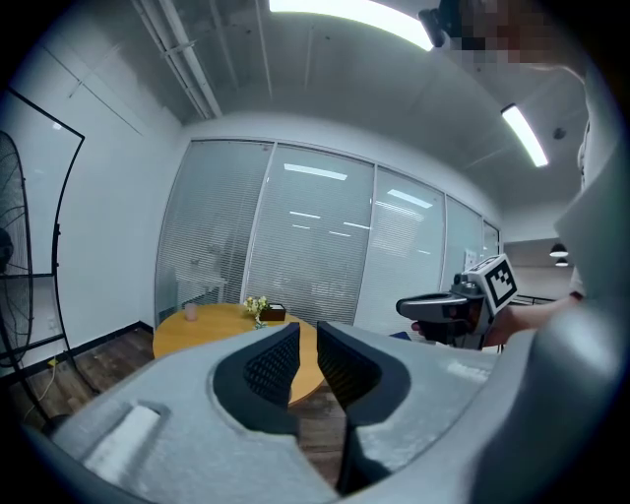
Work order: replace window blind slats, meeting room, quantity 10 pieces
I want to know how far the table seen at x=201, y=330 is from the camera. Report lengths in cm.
68
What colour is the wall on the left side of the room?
The wall on the left is white.
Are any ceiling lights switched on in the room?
Yes, they are.
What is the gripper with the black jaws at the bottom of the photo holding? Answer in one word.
Nothing
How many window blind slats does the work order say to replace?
The work order says to replace 10 pieces.
